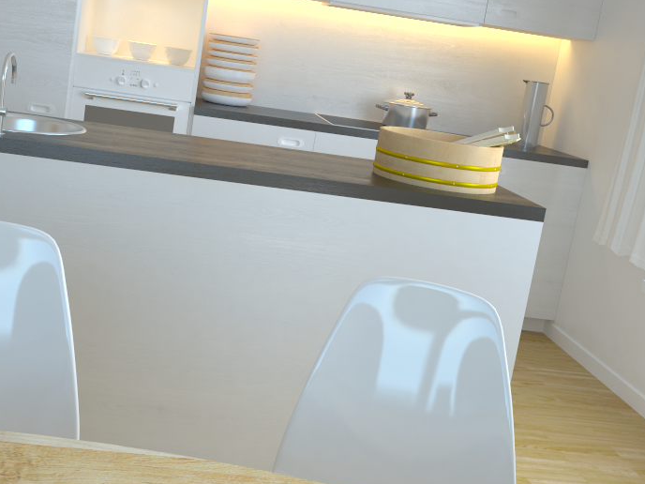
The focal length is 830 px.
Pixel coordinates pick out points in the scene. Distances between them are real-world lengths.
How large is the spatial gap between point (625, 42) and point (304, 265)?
252cm

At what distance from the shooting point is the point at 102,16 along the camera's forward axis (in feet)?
14.0

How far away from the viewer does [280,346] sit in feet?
7.68

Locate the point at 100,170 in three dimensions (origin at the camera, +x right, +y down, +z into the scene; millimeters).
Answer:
(-583, -188, 2143)

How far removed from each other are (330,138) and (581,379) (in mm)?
1608

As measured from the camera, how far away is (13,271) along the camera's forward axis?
147 cm

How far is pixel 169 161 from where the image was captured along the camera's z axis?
2.17 meters

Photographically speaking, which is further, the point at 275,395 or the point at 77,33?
the point at 77,33

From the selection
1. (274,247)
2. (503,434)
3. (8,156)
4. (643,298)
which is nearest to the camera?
(503,434)

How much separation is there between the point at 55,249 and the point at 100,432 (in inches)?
39.3

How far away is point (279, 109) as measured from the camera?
455 centimetres

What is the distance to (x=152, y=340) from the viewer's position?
2279 mm

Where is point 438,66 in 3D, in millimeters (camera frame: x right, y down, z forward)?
(646, -983, 4638)

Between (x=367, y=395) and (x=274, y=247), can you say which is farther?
(x=274, y=247)

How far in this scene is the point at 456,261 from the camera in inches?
93.0

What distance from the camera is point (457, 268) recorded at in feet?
7.77

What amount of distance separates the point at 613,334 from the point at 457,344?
2.62 metres

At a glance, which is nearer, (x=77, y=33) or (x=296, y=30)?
(x=77, y=33)

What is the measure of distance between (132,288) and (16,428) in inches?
31.3

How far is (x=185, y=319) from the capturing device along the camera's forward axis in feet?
7.48

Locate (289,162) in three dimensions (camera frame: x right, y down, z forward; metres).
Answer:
(-0.10, -0.24, 2.47)

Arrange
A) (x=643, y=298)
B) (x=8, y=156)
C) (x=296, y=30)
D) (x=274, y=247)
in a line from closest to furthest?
1. (x=8, y=156)
2. (x=274, y=247)
3. (x=643, y=298)
4. (x=296, y=30)

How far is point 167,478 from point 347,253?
1.30 metres
